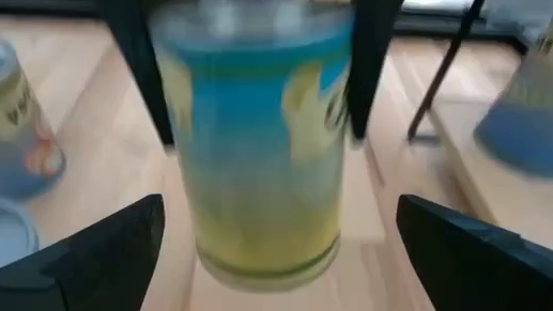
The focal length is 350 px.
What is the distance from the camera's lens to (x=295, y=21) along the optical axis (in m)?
0.098

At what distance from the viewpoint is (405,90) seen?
392 mm

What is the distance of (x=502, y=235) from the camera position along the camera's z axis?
0.259 feet

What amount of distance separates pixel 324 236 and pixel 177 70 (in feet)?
0.264

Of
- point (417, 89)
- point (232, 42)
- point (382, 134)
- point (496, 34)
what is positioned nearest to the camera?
point (232, 42)

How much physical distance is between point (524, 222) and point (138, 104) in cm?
32.2

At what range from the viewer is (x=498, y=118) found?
0.830 ft

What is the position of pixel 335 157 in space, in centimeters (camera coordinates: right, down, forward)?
(2.0, 0.1, 12.0)

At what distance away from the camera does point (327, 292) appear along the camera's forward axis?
0.224m

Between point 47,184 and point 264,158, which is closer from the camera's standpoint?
point 264,158

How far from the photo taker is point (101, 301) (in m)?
0.068

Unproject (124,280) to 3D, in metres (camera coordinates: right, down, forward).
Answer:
(-0.035, 0.029, 0.078)

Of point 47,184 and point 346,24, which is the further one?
point 47,184

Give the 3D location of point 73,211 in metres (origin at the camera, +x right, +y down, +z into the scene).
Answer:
(-0.148, 0.041, 0.243)

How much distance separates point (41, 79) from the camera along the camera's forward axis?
345 millimetres

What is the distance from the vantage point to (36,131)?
229mm

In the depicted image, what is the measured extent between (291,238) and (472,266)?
5.9 centimetres

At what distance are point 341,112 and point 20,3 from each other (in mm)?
512

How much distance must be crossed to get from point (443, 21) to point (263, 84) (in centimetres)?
48.8

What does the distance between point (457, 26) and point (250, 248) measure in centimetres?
48.8

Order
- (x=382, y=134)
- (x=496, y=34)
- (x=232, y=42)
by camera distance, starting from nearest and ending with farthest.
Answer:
1. (x=232, y=42)
2. (x=382, y=134)
3. (x=496, y=34)

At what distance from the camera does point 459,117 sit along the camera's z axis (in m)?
0.293

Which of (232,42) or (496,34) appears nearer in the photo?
(232,42)
